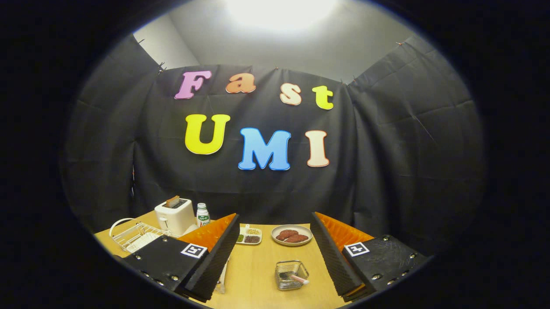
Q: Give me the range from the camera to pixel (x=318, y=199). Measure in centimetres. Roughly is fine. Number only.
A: 93
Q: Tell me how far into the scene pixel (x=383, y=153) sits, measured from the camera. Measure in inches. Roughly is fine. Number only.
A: 30
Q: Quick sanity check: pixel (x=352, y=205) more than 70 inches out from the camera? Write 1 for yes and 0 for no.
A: 0
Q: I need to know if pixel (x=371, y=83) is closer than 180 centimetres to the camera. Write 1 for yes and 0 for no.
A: 1
